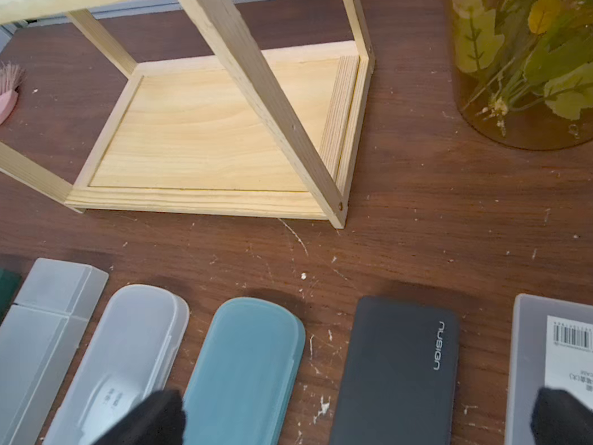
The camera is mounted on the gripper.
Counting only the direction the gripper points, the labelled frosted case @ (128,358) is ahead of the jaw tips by 16.0 cm.
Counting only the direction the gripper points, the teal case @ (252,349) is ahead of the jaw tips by 14.3 cm.
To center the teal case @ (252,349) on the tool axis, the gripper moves 6.6 cm to the left and 13.4 cm down.
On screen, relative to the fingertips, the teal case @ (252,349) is higher.
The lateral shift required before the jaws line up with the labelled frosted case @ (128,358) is 17.5 cm to the left.
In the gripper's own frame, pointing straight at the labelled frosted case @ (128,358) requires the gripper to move down.
